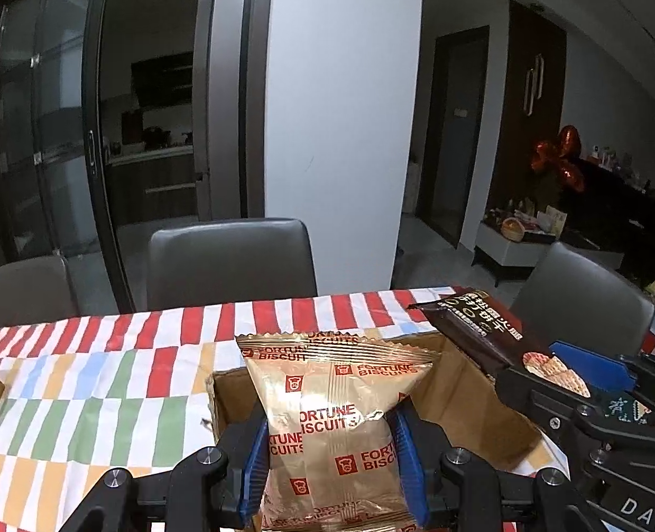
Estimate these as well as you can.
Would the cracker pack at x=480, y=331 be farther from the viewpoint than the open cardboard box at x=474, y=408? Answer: No
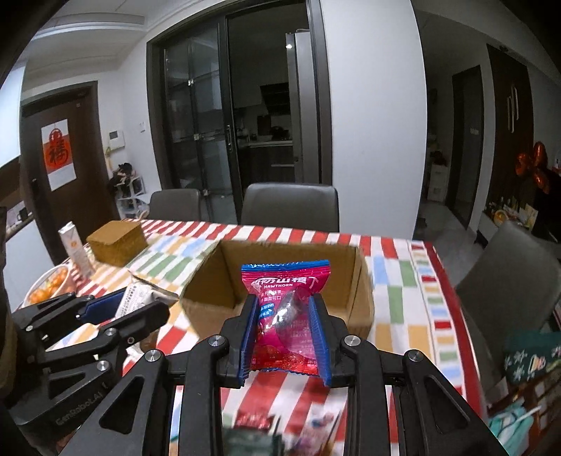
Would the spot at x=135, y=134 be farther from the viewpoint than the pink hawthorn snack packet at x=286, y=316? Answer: Yes
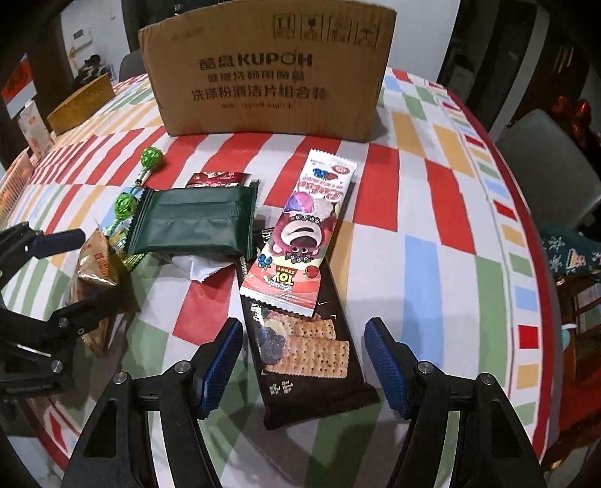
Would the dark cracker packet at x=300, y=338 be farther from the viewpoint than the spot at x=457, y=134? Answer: No
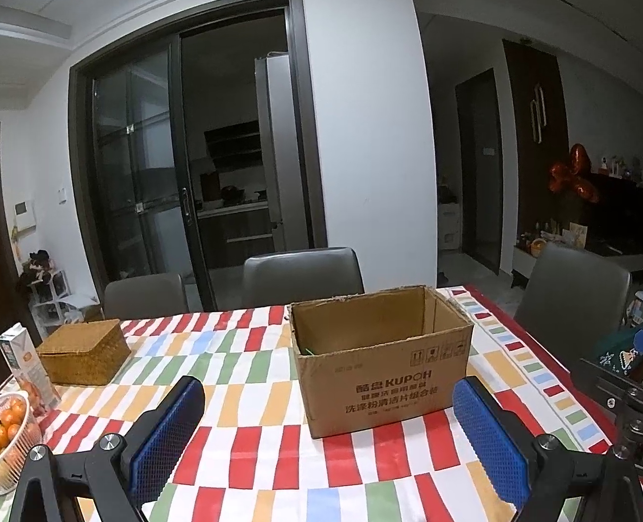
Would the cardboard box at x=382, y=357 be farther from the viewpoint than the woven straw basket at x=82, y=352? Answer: No
